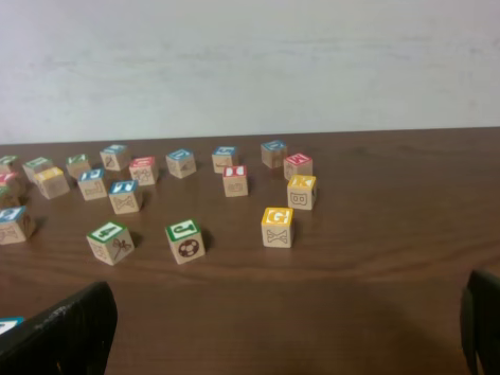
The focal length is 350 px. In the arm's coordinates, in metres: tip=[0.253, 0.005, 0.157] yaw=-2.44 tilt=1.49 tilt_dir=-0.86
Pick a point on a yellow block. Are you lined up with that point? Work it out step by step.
Yellow block: pixel (278, 216)
Going straight down, the gripper lands: below the image
Offset right in the image ≈ -0.015 m
Offset up in the image ≈ 0.229 m
Image right, in the arm's axes = (cos(yaw), sin(yaw)) = (cos(-2.44), sin(-2.44)) = (-0.764, -0.645)
Image up, in the arm's axes = (-sin(yaw), cos(yaw)) = (0.645, -0.764)
Move = offset right × image right + offset up × image up = -0.015 × (-0.764, -0.645) + 0.229 × (0.645, -0.764) = (0.159, -0.165) m
Target = tip + move = (0.253, 0.005) + (0.159, -0.165) = (0.412, -0.160) m
Distance to move = √(0.159² + (-0.165)²) = 0.229 m
Lined up (within 0.02 m)? 0.229 ≥ 0.02, so no
